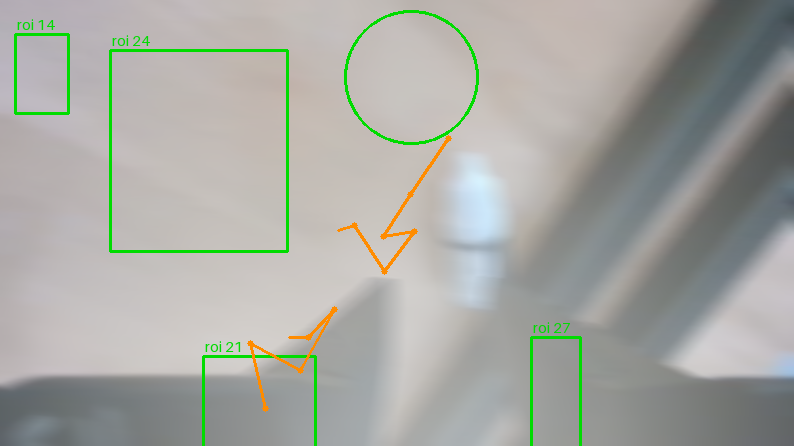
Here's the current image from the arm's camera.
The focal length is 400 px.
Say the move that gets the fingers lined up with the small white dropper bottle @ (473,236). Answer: I'd say 0.5 inches to the right and 0.3 inches up.
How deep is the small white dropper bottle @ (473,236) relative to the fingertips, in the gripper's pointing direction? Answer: Roughly 0.8 inches ahead of the tips.
